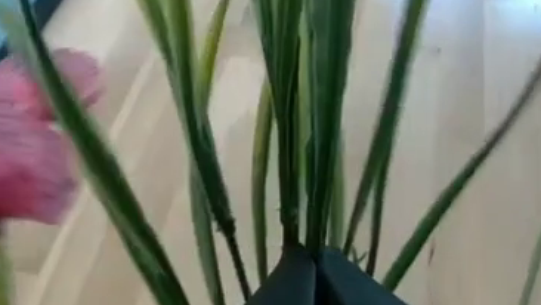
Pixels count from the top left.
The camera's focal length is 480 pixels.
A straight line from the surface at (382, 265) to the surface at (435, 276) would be 4.5 cm long.
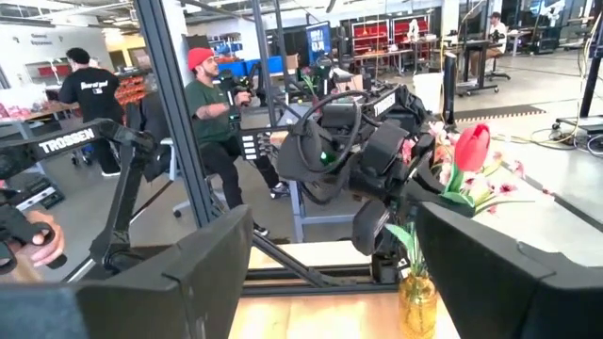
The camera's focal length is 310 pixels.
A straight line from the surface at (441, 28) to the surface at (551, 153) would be 256.6 cm long.
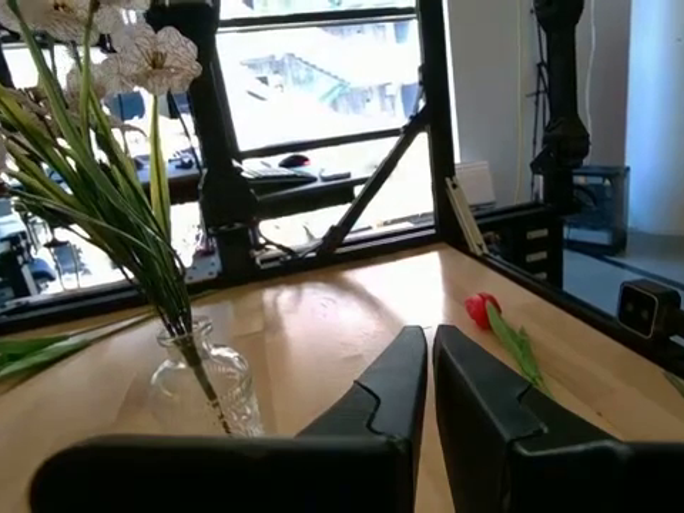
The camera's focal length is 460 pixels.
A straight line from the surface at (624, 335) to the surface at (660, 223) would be 300.3 cm long.
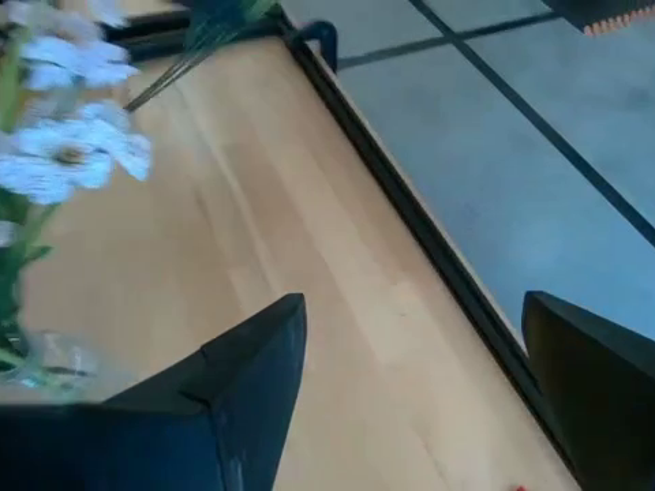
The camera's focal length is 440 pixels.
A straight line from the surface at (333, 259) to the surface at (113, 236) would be 22.7 cm long.
